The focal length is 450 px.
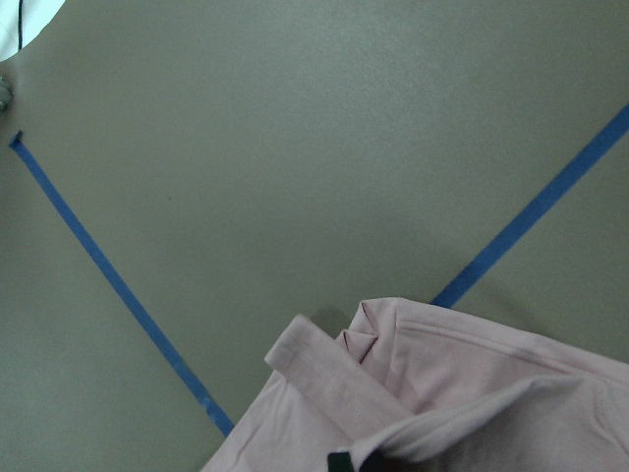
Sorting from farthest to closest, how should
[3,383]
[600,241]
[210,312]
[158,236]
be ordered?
[3,383] → [158,236] → [210,312] → [600,241]

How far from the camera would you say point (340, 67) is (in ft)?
0.977

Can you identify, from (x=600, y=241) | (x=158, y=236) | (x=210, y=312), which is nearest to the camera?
(x=600, y=241)

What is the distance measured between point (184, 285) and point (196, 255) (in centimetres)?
2.3

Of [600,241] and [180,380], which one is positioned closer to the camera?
[600,241]

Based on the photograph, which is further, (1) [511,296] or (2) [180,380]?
(2) [180,380]

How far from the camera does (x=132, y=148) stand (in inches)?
13.76

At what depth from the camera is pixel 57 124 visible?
0.380 meters

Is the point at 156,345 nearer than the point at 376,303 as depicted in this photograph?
No

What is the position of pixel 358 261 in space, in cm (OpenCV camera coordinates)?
(2.6, 1.6, 27.8)

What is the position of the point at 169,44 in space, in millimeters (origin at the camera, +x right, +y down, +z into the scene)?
(-113, -147, 351)

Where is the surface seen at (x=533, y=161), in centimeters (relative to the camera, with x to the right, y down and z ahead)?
(12.2, -4.1, 25.4)

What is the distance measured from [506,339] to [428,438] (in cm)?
6.5

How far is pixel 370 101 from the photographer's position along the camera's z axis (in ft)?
0.941

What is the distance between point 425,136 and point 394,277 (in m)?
0.087

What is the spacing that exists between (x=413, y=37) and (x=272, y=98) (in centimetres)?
10.0

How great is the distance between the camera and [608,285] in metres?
0.233

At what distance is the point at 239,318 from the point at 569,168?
8.52 inches

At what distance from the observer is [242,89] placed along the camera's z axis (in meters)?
0.323

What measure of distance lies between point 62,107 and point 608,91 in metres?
0.397

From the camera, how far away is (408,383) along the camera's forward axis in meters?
0.248

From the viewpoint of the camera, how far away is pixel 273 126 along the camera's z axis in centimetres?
30.8

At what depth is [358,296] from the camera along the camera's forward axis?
0.276m
